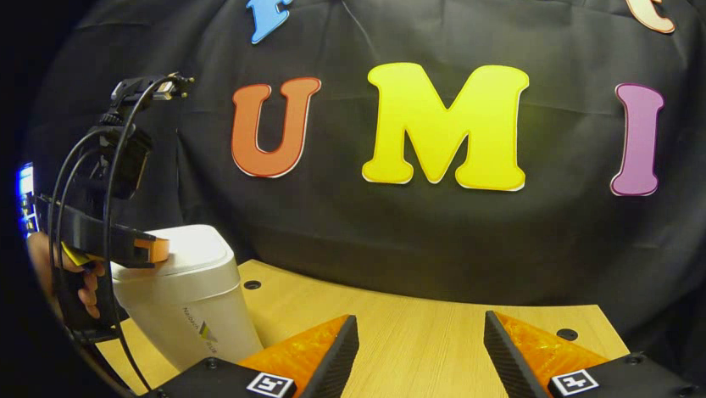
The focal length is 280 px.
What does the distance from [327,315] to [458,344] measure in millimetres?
323

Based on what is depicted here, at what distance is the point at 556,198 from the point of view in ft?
1.482

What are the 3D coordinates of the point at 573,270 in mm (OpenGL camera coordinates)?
(520, -206, -477)

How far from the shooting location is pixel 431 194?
0.573m

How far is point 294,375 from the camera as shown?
0.285 ft

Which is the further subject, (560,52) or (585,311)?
(585,311)

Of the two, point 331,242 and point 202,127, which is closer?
point 331,242

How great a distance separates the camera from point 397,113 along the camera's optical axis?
1.858 feet

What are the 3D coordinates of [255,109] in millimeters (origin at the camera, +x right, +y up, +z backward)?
(-312, 300, -754)

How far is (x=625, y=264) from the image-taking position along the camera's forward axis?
400mm

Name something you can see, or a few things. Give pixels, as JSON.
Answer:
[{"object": "white garbage bin", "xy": [188, 304]}]

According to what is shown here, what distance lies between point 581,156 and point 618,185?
0.124 m

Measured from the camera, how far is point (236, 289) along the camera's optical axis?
350 millimetres

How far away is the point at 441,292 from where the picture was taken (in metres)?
0.653

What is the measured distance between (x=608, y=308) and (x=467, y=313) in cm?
43.3

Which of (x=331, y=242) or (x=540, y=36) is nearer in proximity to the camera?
(x=540, y=36)

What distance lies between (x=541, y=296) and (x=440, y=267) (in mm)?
294

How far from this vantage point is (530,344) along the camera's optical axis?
8.8 cm
